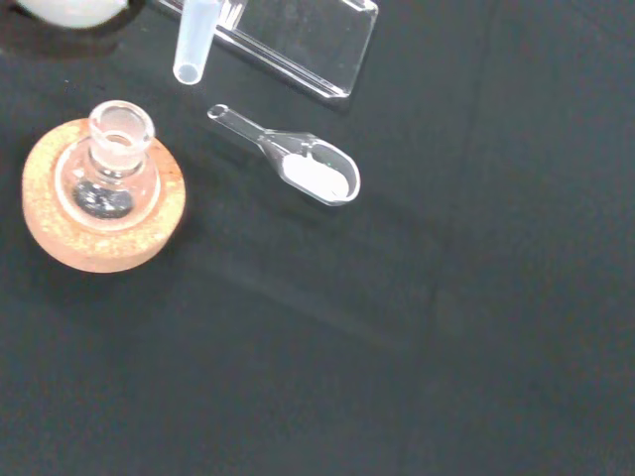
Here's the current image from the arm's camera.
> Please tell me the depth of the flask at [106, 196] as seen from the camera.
30.7 centimeters
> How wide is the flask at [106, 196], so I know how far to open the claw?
4.8 centimeters
